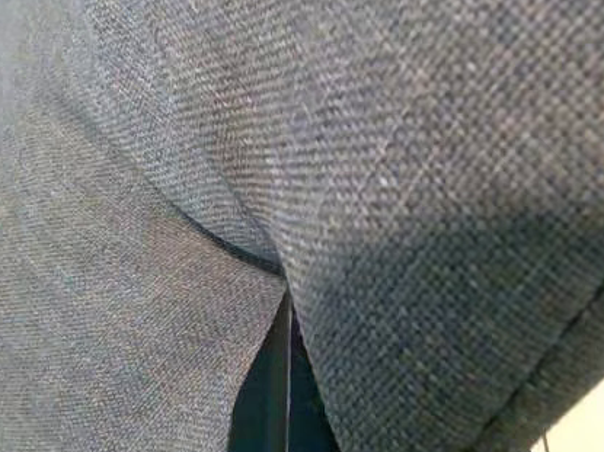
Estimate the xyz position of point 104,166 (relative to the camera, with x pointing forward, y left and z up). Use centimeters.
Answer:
(12.0, 4.0, 1.2)

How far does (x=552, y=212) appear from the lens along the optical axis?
5.6cm

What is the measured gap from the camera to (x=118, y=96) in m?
0.105

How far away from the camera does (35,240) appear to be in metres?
0.132

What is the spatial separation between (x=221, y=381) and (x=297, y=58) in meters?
0.063

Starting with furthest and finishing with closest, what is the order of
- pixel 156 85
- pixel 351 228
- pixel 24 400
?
pixel 24 400 → pixel 156 85 → pixel 351 228

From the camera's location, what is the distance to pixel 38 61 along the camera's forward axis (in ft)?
0.444

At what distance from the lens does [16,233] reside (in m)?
0.136

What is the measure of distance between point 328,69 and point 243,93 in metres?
0.016

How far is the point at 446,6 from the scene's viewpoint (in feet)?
0.188

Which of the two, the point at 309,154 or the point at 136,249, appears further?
the point at 136,249

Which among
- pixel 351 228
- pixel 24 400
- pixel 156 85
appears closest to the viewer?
pixel 351 228

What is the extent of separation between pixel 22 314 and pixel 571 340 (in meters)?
0.117

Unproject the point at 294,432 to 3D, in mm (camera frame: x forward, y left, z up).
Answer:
(66, 1, -23)

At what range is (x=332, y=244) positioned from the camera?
63mm

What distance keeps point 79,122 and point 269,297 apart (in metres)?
0.055

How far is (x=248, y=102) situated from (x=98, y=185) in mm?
59

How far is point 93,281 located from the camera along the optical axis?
0.408 feet

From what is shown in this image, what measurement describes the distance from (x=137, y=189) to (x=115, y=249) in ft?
0.046

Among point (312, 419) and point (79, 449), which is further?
point (79, 449)

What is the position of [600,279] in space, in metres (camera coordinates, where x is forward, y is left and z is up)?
(0.057, -0.029, -0.005)

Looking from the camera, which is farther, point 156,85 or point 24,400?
point 24,400

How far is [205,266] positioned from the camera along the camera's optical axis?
0.375 ft
